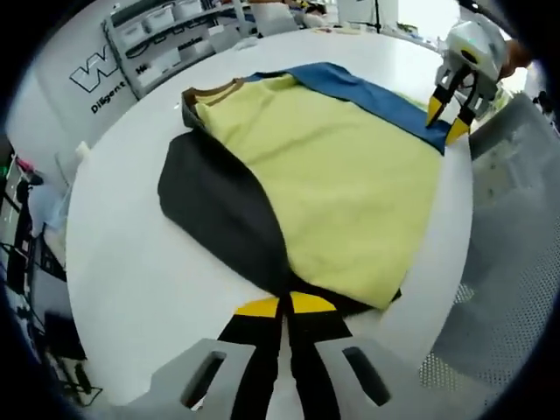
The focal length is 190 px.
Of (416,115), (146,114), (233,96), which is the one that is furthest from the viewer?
(146,114)

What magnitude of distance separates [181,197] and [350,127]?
207mm

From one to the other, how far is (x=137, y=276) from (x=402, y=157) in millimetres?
318

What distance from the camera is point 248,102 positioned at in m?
0.259

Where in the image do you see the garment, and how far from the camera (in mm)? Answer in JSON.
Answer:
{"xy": [324, 176], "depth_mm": 169}

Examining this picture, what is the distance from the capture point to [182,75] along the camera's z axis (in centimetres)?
60.1

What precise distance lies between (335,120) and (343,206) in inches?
5.20

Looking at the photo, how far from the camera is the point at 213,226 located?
13.9 cm

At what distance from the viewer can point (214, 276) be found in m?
0.138

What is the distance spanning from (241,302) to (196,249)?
6.4 centimetres

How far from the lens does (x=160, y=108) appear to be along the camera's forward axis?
0.387 metres

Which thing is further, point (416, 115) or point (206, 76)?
point (206, 76)

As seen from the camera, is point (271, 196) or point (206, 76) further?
point (206, 76)

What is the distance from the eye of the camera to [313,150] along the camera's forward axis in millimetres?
189

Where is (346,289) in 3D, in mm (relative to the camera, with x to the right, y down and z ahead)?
(43, 54, 113)

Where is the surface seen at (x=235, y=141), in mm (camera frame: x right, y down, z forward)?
(-59, -84, 212)

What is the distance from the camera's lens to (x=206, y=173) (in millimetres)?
159

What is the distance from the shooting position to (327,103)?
0.785ft

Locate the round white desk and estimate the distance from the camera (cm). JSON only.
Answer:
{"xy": [132, 271], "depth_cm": 14.9}
